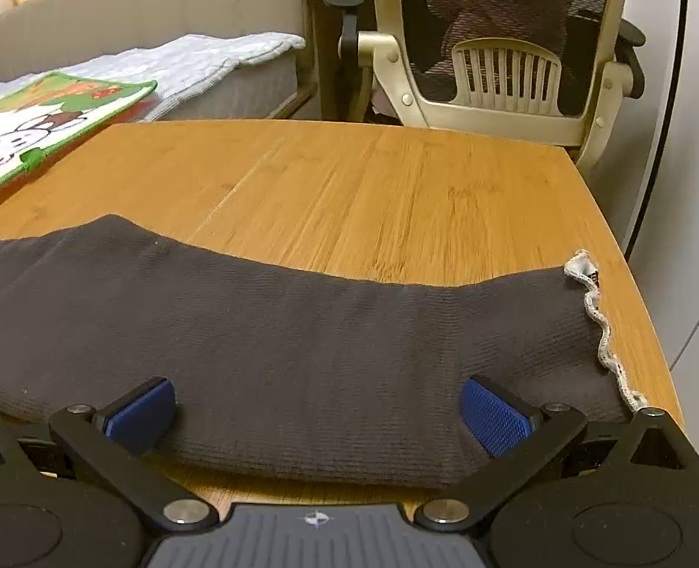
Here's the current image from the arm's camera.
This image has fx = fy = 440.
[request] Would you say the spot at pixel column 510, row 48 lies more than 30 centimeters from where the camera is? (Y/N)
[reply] Y
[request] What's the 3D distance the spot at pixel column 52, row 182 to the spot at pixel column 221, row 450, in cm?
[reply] 32.6 centimeters
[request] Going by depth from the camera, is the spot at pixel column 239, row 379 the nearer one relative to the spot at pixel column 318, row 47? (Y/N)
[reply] Y
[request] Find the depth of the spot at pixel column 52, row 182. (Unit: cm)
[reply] 31.4 centimeters
